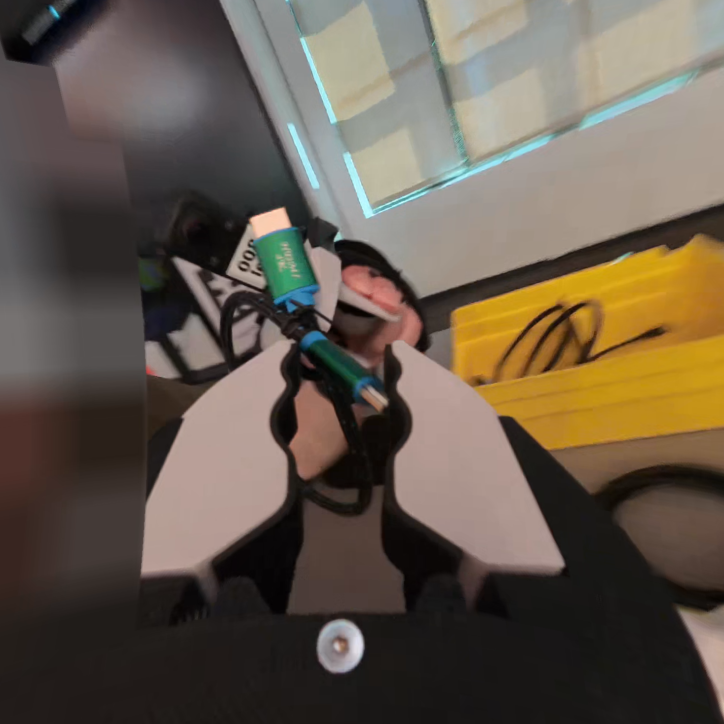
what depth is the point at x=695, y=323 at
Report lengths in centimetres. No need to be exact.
49 centimetres
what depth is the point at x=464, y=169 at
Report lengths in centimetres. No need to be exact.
264 centimetres
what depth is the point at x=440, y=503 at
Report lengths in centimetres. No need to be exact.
7 centimetres
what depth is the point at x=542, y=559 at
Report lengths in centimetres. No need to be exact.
6 centimetres
